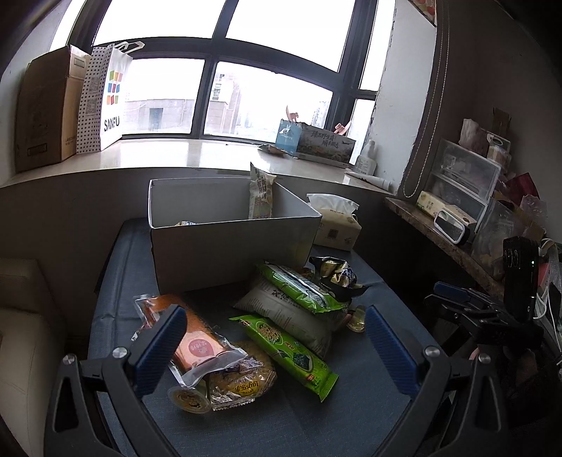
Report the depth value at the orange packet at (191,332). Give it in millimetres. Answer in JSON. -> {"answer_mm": 224}
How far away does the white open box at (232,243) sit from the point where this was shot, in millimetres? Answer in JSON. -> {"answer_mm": 314}
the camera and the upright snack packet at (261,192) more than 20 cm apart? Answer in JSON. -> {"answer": true}
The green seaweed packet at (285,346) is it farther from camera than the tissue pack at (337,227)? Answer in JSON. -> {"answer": false}
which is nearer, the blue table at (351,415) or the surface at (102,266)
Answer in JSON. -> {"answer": "blue table at (351,415)"}
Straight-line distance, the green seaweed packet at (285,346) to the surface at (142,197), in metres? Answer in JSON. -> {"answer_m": 0.455}
